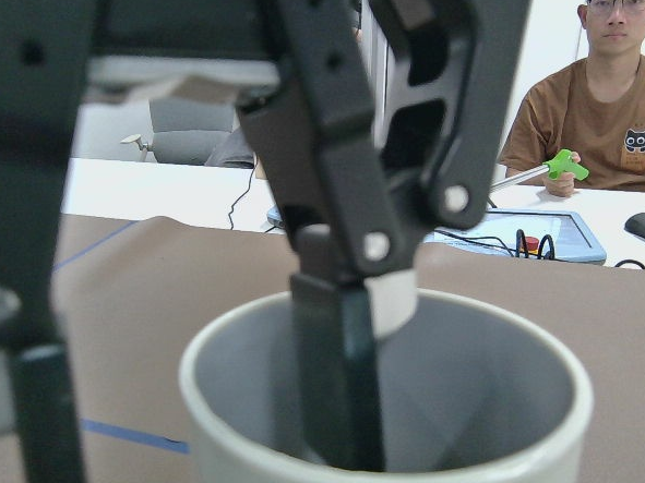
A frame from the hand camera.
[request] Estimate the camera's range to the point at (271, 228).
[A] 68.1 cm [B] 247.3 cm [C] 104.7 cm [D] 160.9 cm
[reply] C
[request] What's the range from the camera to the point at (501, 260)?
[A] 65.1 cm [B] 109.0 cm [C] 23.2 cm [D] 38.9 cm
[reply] A
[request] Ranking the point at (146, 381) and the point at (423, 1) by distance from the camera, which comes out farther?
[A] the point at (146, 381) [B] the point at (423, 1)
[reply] A
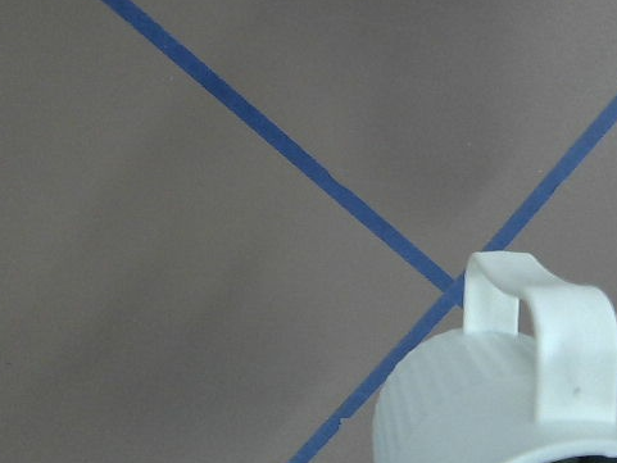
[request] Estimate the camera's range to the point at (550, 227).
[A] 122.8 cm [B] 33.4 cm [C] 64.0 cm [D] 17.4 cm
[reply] B
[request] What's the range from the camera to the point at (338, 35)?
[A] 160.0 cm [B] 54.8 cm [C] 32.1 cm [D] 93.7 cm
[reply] C
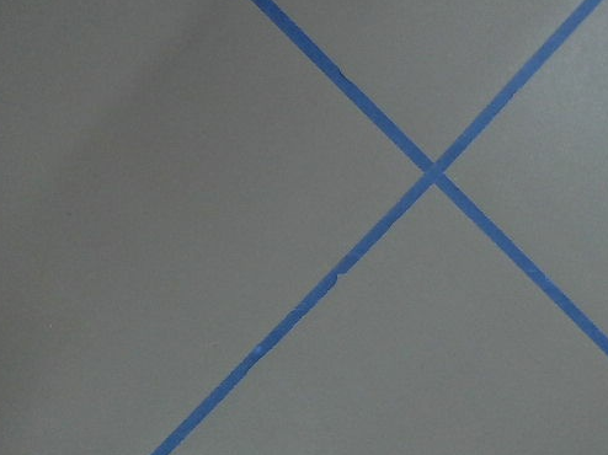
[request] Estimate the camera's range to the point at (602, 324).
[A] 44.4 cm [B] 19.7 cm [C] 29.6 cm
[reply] A
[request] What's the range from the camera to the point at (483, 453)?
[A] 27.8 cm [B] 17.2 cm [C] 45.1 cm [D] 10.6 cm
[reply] C
